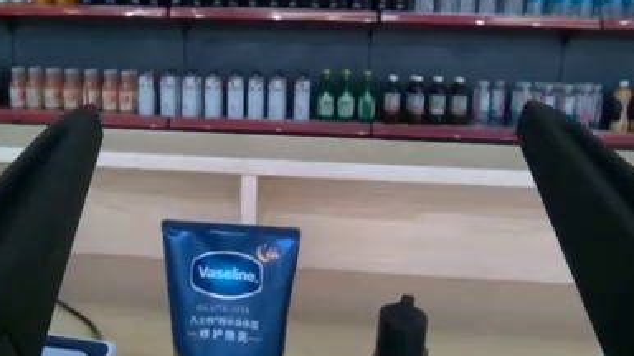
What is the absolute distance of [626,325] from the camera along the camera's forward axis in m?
0.090

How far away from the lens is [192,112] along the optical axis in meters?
2.016

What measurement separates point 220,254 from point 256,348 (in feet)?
0.190

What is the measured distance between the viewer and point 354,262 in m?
0.705

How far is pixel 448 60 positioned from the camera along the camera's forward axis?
2.069 metres

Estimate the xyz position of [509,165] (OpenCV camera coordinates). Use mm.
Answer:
(206, -14, 600)

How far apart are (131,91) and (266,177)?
1504mm

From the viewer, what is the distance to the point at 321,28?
206.2cm

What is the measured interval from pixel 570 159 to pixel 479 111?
1958 mm

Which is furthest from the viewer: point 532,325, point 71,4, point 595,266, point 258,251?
point 71,4

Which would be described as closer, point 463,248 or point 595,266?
point 595,266

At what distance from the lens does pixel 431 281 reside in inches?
27.22

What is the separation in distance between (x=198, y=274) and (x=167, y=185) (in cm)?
40.3

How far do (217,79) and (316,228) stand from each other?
144.2 centimetres

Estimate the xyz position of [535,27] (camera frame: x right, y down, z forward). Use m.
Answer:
(0.770, -0.536, 1.935)

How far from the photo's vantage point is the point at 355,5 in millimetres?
1907

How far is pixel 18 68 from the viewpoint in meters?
1.939

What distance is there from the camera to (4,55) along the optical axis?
80.85 inches

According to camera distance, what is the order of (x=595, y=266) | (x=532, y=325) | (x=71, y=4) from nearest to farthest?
(x=595, y=266) → (x=532, y=325) → (x=71, y=4)

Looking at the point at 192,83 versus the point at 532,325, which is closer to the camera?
the point at 532,325

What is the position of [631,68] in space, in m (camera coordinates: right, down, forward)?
(1.148, -0.405, 2.037)

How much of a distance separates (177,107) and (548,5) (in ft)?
4.519
